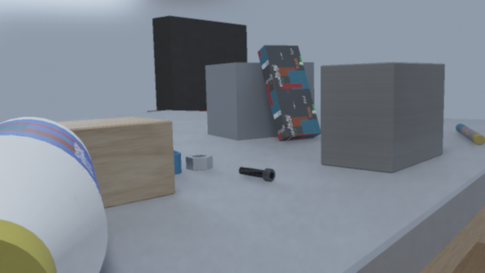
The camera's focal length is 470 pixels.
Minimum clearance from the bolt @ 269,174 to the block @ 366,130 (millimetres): 69
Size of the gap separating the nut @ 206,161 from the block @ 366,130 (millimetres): 89
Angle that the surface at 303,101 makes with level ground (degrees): 67
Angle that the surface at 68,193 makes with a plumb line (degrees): 33
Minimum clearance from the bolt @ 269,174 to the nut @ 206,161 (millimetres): 40
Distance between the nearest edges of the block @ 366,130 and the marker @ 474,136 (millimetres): 77
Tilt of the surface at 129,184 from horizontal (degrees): 90
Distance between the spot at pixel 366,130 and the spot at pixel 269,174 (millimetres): 87
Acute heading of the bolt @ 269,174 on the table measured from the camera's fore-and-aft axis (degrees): 45
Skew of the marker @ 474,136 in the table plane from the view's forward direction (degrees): 17
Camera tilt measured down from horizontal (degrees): 7
